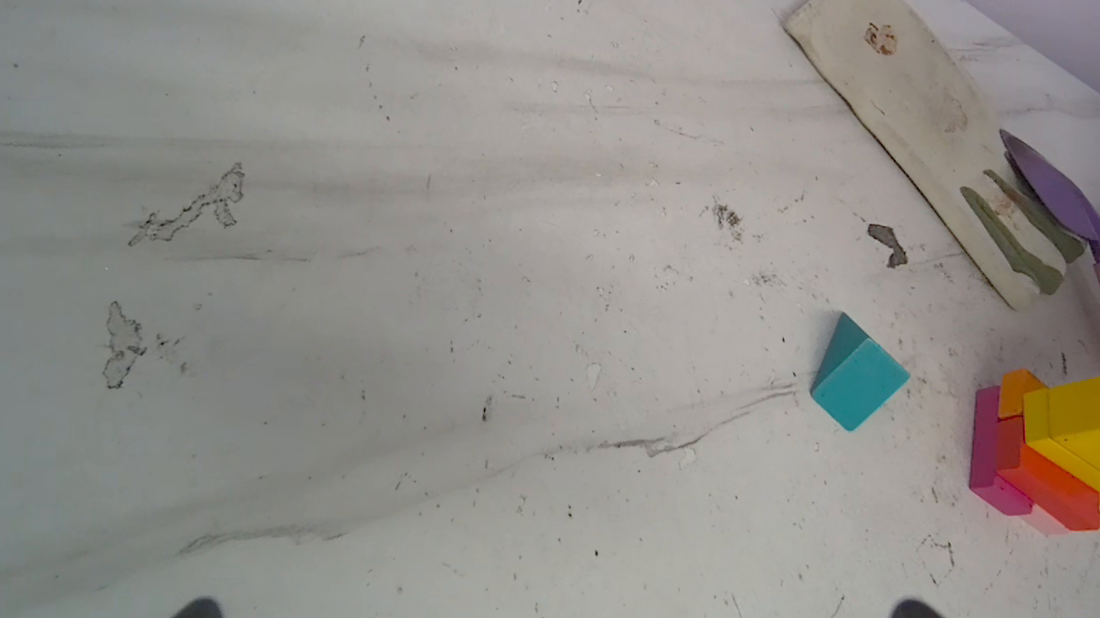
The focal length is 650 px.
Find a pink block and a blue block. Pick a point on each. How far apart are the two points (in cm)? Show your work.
Pink block: pixel (988, 485), depth ≈ 34.8 cm
Blue block: pixel (860, 377), depth ≈ 33.1 cm
Gap in the image plane ≈ 9.5 cm
Depth gap = 34.8 − 33.1 = 1.7 cm
Distance = √(gap in the image plane² + depth gap²) = √(9.5² + 1.7²) = 9.7 cm
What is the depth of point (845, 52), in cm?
44.5
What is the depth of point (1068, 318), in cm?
45.5
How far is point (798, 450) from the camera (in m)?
0.320
